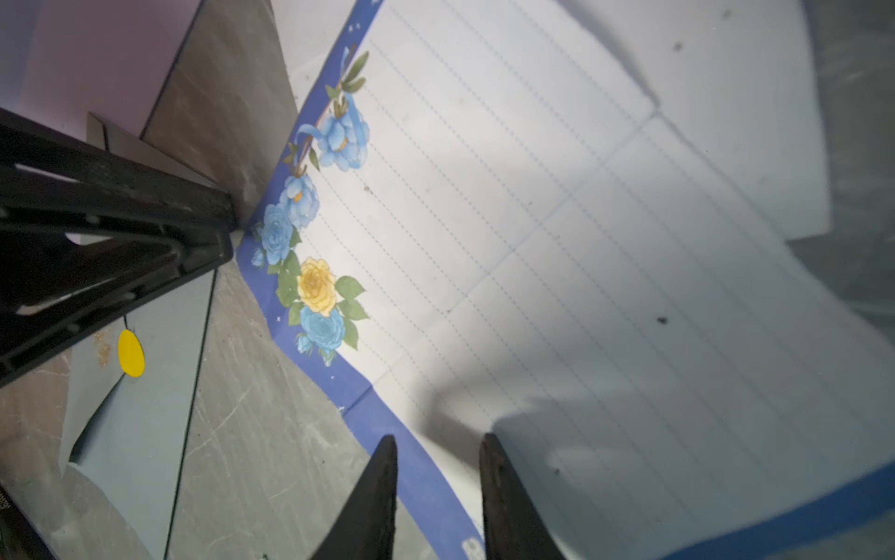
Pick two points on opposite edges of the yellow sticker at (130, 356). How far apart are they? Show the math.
Physical size ≈ 2.6 cm
Edges: (125, 329), (135, 377)
Size in the image = √((135 − 125)² + (377 − 329)²) = 49 px
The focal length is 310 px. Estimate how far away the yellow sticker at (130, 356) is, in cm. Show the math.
Depth = focal length × physical size ÷ size in the image = 310 × 2.6 ÷ 49 = 16.4 cm
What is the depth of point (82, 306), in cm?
10.0
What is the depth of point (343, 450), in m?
0.12
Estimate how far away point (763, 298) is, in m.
0.07
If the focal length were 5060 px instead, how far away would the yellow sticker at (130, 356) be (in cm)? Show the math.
Depth = focal length × physical size ÷ size in the image = 5060 × 2.6 ÷ 49 = 268.5 cm
